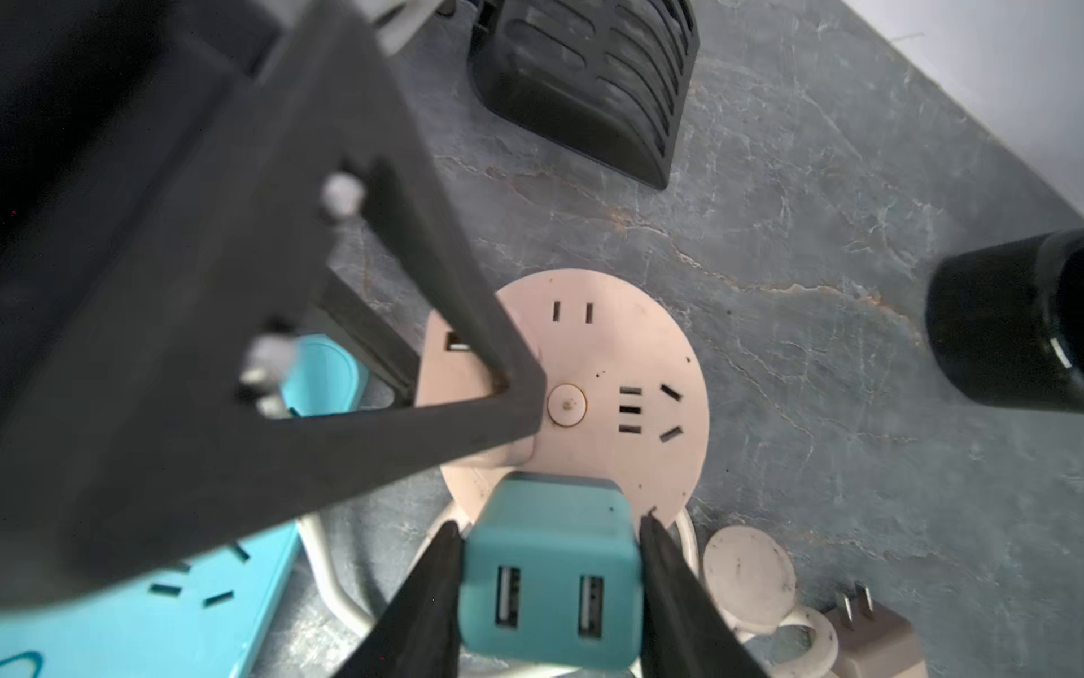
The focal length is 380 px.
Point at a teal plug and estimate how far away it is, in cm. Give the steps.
Pixel: (551, 589)
Edges: (463, 560), (641, 578)
Span in pixels = √((641 − 463)² + (578 − 560)²) = 179 px
Real span ≈ 3.6 cm
Depth = focal length × real span ÷ span in pixels = 380 × 3.6 ÷ 179 = 7.6 cm
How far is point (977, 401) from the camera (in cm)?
22.4
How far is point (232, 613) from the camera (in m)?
0.120
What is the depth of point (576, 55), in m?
0.162
